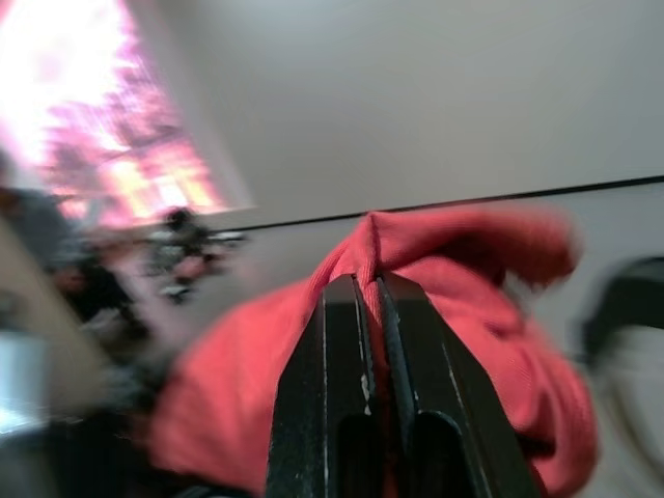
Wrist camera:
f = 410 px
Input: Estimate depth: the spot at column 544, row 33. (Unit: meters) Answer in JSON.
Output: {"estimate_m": 1.495}
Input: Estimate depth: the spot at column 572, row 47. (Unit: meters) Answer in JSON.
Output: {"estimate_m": 1.471}
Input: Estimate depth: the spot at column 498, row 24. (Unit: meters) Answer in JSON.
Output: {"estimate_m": 1.555}
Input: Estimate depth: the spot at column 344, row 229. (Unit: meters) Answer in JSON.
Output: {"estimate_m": 2.402}
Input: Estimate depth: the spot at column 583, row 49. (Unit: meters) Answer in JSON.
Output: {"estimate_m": 1.457}
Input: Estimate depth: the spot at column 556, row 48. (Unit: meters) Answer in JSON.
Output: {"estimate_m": 1.498}
